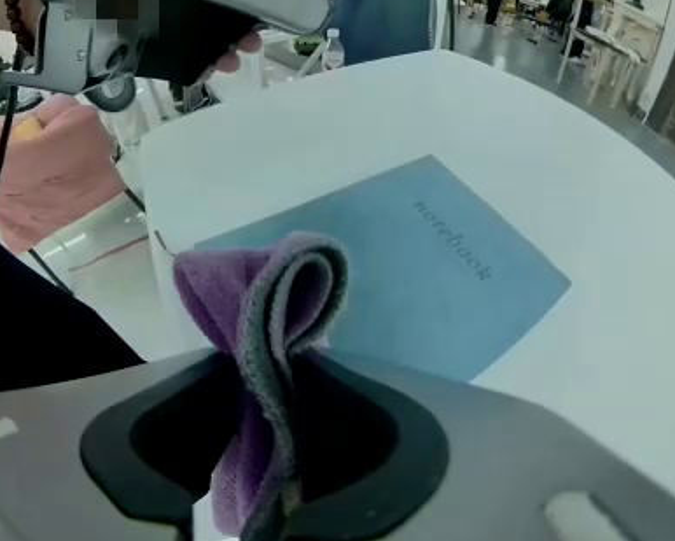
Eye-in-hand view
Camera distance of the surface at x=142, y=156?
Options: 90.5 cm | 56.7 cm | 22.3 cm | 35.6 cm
22.3 cm
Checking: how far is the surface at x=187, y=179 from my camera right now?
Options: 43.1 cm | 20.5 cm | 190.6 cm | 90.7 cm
20.5 cm
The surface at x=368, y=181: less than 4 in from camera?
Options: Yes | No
No
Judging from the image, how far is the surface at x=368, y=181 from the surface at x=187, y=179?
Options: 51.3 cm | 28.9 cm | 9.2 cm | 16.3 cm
16.3 cm
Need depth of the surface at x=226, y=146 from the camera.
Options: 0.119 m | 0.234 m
0.234 m
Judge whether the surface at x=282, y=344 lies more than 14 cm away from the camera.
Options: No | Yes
No
